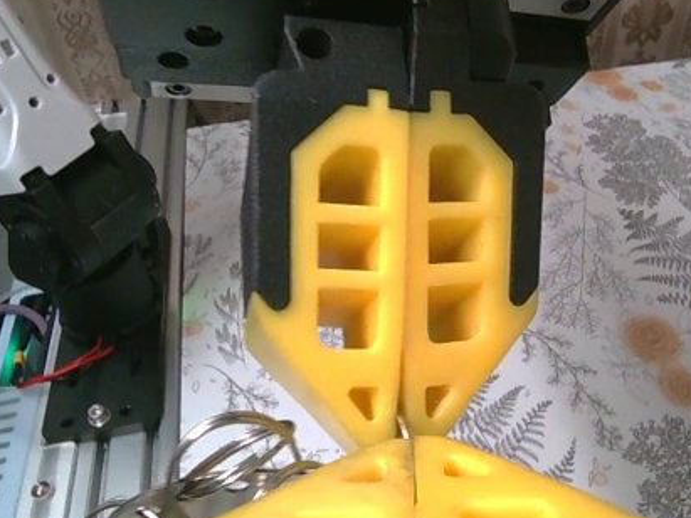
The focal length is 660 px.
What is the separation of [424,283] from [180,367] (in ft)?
1.25

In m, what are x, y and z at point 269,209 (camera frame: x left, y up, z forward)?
(0.012, 0.008, 0.107)

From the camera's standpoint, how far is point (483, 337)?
0.381 feet

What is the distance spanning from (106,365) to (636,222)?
1.374ft

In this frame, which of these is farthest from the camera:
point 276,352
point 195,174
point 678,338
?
point 195,174

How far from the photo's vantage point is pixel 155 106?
0.71m

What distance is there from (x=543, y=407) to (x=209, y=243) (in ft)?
0.97

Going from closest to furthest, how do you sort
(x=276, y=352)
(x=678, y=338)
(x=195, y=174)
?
(x=276, y=352) → (x=678, y=338) → (x=195, y=174)

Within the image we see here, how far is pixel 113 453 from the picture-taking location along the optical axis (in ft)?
1.39

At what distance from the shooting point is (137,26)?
120 millimetres

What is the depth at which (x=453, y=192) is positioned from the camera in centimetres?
12.3

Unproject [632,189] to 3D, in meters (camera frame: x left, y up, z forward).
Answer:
(-0.254, 0.061, 0.556)

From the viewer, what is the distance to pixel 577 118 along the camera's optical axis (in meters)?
0.64

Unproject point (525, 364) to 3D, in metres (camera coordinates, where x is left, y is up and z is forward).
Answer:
(-0.122, -0.071, 0.440)

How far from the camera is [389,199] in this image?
11.1 centimetres

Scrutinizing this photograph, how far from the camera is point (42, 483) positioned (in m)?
0.41

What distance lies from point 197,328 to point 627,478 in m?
0.30

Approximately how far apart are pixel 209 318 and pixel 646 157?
0.41m

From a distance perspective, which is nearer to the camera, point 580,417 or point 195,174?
point 580,417

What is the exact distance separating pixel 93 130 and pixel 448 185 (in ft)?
1.07

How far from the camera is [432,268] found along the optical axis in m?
0.11

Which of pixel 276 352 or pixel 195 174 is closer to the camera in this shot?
pixel 276 352
